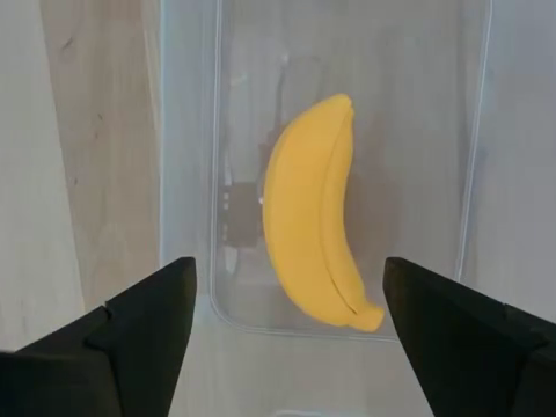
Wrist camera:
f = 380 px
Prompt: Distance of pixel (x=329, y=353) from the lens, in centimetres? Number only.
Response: 18.1

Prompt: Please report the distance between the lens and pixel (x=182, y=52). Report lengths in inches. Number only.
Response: 6.5

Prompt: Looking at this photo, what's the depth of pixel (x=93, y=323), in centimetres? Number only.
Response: 6.5

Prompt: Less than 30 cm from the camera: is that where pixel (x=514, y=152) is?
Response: yes

